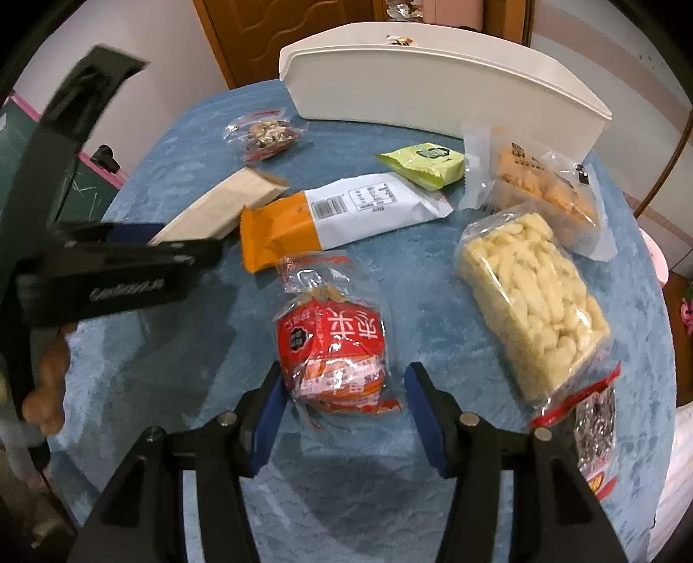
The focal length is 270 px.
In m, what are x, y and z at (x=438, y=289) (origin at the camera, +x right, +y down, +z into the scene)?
(0.050, -0.005, 0.139)

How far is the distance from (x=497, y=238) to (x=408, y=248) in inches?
2.14

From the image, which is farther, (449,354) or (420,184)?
(420,184)

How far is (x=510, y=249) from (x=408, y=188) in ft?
0.236

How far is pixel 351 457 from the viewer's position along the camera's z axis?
110 mm

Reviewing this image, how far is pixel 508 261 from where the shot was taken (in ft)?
0.354

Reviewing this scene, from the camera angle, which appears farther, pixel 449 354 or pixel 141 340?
pixel 141 340

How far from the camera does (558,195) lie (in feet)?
0.379

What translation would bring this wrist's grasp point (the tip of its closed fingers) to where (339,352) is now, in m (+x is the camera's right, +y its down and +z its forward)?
(-0.004, -0.015, -0.026)

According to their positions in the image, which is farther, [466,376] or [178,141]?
[178,141]

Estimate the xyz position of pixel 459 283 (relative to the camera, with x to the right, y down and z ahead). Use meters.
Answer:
(0.062, -0.008, 0.138)

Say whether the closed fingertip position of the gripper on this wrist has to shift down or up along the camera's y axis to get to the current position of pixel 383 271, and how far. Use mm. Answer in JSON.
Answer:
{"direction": "up", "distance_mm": 51}

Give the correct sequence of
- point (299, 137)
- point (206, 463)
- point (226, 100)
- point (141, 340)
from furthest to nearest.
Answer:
point (226, 100) → point (299, 137) → point (141, 340) → point (206, 463)

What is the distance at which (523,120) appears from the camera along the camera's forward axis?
140 mm

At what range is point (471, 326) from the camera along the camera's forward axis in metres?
0.128

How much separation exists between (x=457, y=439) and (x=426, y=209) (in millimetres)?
127

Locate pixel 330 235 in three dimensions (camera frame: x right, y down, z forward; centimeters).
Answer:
(-1.0, -3.6, 15.0)

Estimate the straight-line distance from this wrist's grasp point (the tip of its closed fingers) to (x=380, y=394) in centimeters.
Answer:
2.3

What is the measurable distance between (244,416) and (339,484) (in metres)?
0.066

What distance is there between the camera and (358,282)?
0.461 feet

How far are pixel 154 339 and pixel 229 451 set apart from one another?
0.136 meters

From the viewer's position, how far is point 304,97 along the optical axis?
0.205 meters

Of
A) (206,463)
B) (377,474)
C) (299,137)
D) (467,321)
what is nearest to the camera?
(206,463)

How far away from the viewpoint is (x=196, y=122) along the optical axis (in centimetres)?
30.3

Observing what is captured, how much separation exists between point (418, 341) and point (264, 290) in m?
0.093

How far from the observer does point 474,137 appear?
0.162 metres

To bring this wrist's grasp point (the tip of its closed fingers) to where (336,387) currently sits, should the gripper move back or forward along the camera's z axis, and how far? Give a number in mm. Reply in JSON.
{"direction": "back", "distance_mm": 29}
